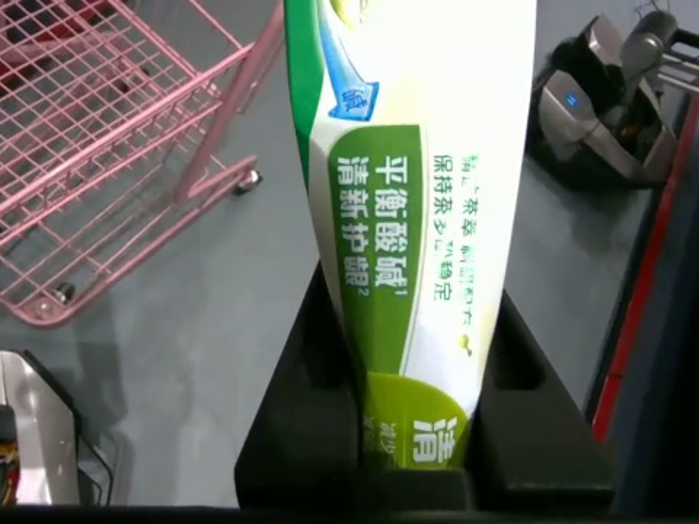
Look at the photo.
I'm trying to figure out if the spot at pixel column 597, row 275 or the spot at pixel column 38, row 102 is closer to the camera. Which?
spot at pixel column 38, row 102

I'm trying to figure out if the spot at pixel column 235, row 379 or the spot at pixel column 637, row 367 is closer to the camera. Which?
spot at pixel column 235, row 379

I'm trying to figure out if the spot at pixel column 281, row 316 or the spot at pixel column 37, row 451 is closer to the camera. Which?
spot at pixel column 37, row 451

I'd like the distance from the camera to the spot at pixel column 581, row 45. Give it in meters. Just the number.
1.69

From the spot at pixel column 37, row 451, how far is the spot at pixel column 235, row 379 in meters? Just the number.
0.46

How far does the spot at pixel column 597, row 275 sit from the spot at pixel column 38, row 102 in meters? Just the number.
1.84

